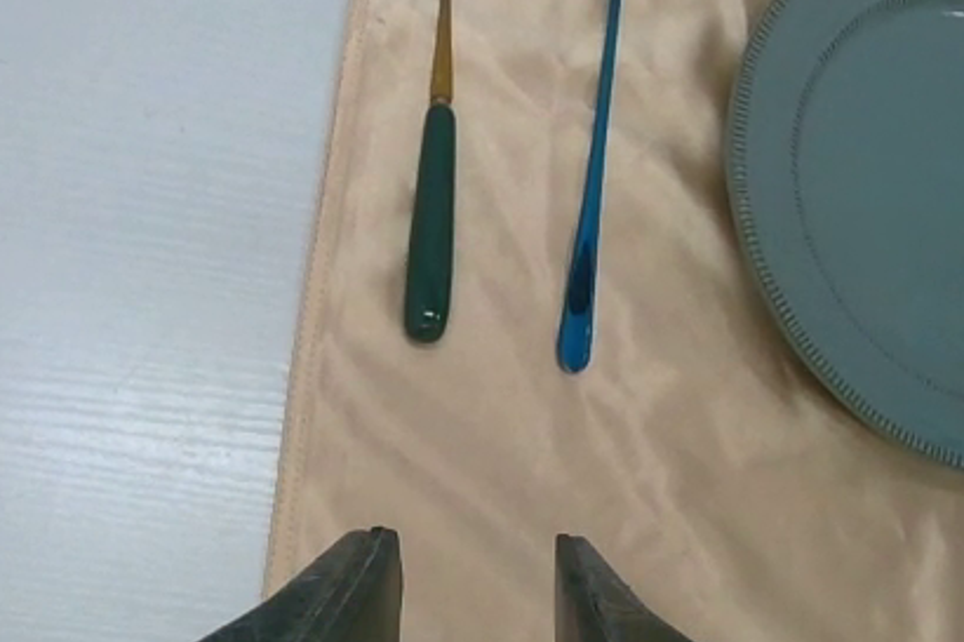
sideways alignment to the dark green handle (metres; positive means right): -0.022
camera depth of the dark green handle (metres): 0.300
